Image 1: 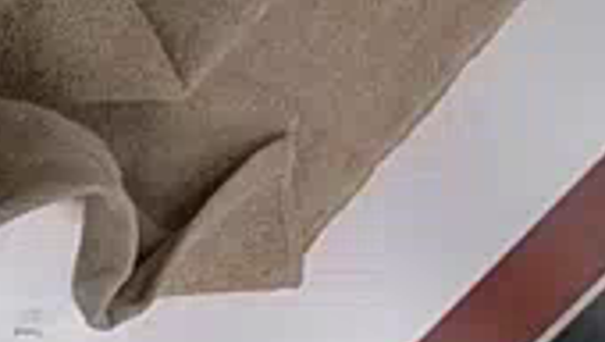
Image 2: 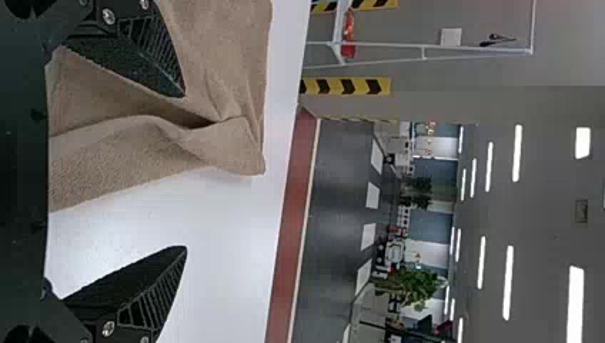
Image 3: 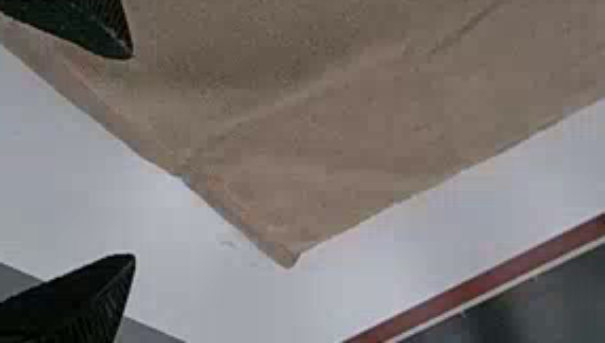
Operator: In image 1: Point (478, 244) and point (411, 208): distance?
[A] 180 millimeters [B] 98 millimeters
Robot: B
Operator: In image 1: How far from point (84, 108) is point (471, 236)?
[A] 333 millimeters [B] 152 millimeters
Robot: A
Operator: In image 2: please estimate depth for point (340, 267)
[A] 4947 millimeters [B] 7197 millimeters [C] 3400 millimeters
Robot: A
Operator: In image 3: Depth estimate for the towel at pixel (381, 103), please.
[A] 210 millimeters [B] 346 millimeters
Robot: B
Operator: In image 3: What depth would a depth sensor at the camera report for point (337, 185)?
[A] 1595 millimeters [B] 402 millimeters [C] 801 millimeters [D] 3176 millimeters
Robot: B
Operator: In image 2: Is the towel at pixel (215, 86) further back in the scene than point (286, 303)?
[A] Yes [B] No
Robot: B
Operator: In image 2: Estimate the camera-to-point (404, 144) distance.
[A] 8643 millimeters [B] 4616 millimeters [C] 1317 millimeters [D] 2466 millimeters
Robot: A
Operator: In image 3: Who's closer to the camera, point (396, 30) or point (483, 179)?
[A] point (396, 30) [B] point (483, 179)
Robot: A
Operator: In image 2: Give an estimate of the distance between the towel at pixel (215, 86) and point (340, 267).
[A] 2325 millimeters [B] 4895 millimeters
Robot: B
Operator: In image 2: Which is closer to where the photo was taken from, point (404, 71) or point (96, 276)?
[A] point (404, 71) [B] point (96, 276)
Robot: B
